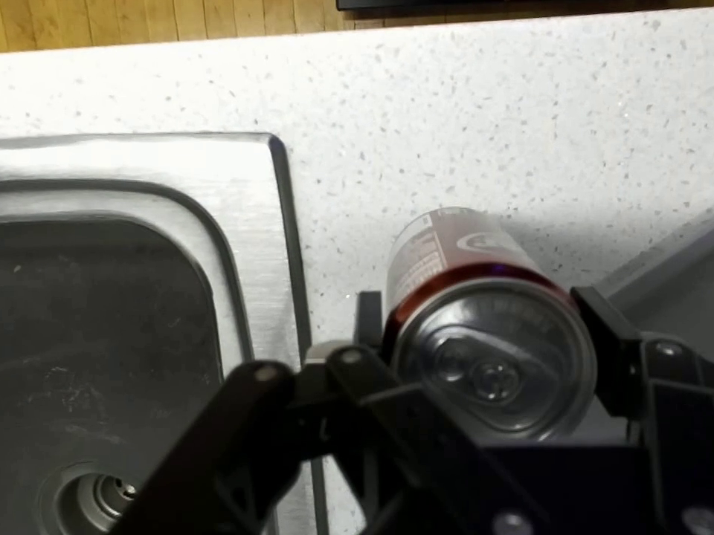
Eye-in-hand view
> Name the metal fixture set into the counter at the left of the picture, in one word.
Sink
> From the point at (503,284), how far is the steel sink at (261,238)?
Looks like 157 mm.
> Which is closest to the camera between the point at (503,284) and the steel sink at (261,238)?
I'd say the point at (503,284).
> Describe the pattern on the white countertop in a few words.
Small grey speckles
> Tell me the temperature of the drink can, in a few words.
Can't tell from the photo.
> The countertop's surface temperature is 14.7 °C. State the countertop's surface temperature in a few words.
14.7 °C
